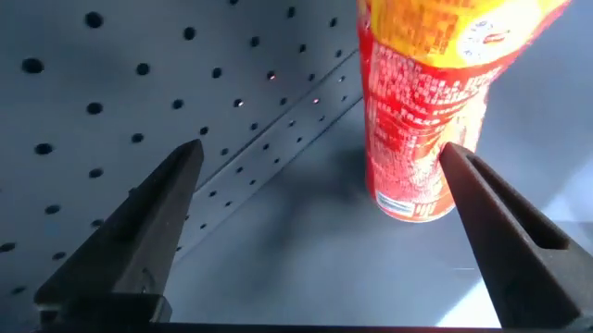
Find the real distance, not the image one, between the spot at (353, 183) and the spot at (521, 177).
~114mm

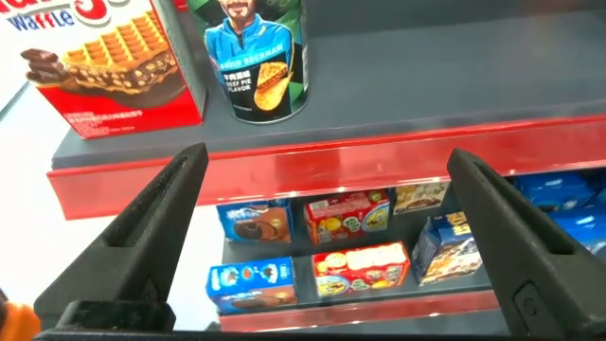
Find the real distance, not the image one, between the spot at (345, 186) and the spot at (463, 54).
~163mm

